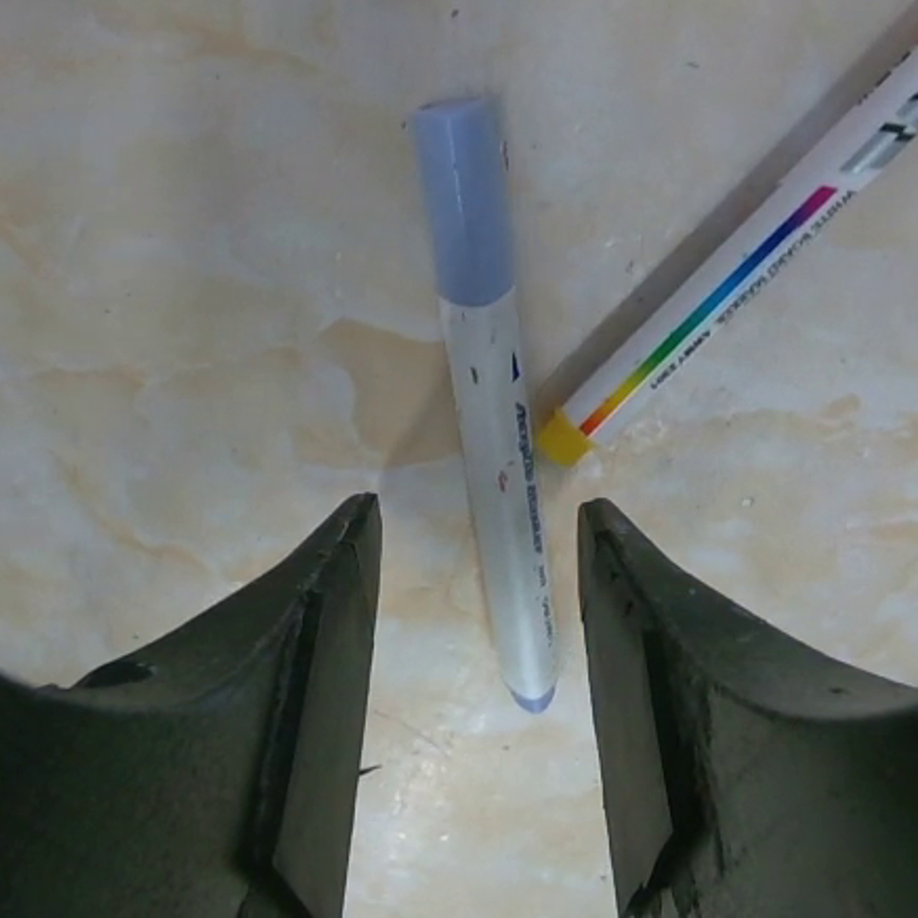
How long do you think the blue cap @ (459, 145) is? 3.1 cm
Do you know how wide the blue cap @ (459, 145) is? 1.3 cm
